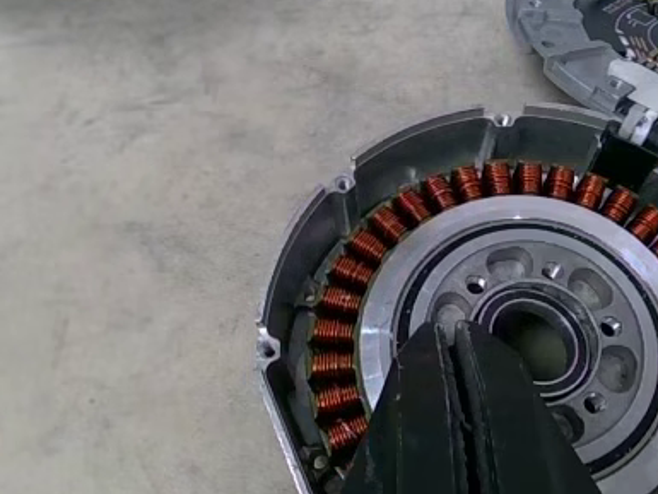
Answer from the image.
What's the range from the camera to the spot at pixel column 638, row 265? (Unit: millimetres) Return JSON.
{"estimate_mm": 115}
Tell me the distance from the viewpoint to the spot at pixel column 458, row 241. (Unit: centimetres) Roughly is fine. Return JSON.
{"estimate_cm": 12}
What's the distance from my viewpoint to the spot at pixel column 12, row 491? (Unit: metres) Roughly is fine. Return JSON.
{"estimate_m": 0.13}
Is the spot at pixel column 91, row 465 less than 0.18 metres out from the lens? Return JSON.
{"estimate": true}
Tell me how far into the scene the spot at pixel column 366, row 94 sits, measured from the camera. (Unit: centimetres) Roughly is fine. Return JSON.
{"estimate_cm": 17}
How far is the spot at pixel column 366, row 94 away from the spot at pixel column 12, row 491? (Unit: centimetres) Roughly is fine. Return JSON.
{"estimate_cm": 11}
